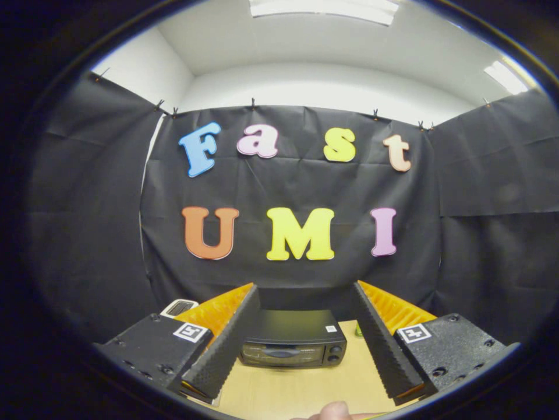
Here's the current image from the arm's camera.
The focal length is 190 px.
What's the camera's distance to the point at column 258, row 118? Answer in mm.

About 1068 mm.

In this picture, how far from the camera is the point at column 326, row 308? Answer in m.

About 0.830 m.

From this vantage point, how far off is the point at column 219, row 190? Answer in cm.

About 96.9 cm.

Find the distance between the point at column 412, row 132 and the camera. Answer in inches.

About 39.2 in.

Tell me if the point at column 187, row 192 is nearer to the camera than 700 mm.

Nope.

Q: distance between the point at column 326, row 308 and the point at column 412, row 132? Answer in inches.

About 57.5 in.

